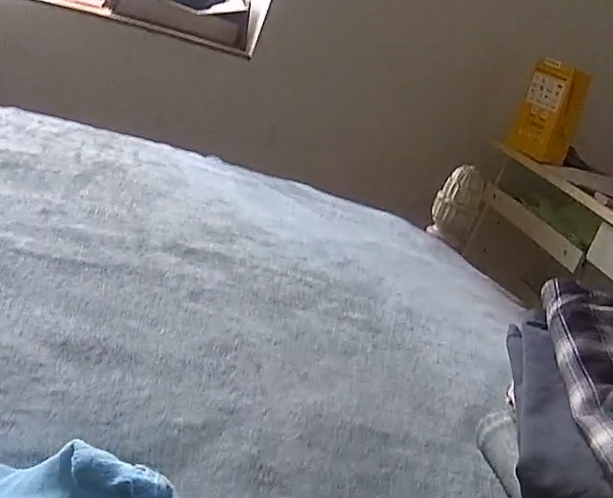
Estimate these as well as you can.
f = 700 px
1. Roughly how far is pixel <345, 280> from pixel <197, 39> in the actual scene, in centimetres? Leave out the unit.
118.4
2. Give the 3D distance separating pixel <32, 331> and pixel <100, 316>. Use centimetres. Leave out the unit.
7.0
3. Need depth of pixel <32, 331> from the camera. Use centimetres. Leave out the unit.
51.3
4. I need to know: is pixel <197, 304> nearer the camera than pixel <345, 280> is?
Yes.
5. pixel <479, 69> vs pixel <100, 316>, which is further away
pixel <479, 69>
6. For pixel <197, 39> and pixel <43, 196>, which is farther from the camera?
pixel <197, 39>
